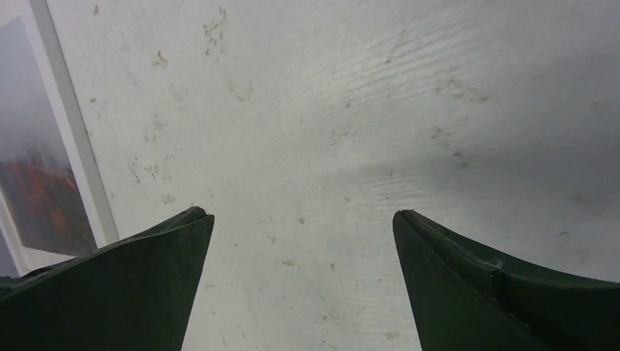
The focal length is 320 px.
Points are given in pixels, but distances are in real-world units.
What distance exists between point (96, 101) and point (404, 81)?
32.4cm

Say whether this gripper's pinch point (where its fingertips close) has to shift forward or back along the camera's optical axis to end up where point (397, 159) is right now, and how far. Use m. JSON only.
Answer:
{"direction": "forward", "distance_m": 0.051}

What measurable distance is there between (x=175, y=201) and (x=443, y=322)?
0.28 meters

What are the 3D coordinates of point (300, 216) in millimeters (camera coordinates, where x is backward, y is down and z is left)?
(-248, 32, 6)

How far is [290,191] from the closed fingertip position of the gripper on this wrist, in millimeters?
97

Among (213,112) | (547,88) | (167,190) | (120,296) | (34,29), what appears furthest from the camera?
(34,29)

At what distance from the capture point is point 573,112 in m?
0.15

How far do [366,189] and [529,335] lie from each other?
15.6cm

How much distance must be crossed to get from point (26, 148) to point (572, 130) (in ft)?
1.96

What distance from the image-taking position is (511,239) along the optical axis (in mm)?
180

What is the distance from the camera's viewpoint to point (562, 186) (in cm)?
16.2

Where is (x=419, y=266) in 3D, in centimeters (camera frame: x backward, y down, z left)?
(-11.8, 3.4, -4.2)

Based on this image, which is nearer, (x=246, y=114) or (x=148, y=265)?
(x=148, y=265)

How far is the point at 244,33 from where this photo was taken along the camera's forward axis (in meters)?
0.23

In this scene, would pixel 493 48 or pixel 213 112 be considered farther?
pixel 213 112

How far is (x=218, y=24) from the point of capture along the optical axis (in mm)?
238

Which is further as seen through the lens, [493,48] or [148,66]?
[148,66]

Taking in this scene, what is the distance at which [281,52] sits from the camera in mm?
219

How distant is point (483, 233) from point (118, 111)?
0.34 m

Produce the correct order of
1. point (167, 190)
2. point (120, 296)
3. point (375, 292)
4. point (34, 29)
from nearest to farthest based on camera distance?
1. point (120, 296)
2. point (375, 292)
3. point (167, 190)
4. point (34, 29)

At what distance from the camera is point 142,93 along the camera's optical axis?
29.9 centimetres

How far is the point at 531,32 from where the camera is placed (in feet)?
0.50

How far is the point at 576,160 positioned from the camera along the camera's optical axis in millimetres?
157

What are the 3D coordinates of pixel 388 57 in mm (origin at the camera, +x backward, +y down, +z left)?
(-187, -70, -48)

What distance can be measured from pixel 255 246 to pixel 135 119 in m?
0.18

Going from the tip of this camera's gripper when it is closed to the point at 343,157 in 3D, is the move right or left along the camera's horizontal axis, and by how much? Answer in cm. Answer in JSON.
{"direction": "right", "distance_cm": 2.8}

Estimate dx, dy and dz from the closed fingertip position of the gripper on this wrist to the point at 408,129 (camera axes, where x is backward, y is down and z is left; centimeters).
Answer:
(-4.3, -4.6, -6.4)
